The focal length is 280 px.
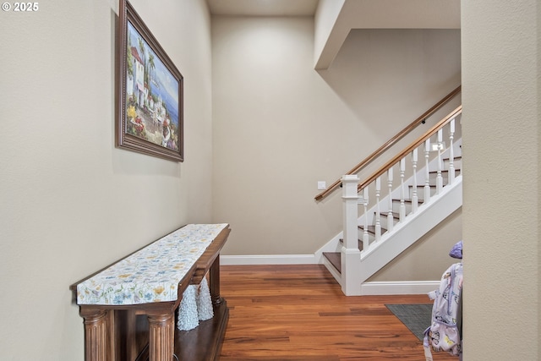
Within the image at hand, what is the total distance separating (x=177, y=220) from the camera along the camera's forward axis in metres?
2.12

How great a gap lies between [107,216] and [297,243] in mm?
2850

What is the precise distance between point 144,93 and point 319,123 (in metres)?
2.61

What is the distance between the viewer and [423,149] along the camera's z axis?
12.5 ft

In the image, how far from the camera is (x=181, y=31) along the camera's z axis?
2.30 metres

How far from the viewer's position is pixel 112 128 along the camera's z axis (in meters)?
1.21

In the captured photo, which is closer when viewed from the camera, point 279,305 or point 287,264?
point 279,305

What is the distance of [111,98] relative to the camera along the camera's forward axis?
3.96 ft

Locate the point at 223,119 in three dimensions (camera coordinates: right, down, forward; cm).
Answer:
(-62, -81, 372)

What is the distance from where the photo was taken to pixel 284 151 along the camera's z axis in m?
3.74

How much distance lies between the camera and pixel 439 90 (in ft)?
12.3

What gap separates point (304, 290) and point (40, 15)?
2722 millimetres

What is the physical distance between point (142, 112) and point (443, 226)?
271cm

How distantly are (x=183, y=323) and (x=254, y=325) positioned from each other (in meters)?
0.58

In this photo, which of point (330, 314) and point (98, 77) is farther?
point (330, 314)

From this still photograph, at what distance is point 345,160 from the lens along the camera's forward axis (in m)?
3.75

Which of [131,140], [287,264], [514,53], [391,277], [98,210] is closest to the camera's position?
[514,53]

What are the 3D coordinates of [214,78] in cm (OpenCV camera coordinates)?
(-75, -136, 371)

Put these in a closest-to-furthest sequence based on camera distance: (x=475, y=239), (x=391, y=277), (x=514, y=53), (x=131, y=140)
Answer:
(x=514, y=53), (x=475, y=239), (x=131, y=140), (x=391, y=277)

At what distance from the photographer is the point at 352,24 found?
2.62 metres

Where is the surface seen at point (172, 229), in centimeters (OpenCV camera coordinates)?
(-69, 35, 199)

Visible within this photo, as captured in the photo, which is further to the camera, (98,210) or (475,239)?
(98,210)

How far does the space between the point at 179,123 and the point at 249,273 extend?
78.6 inches
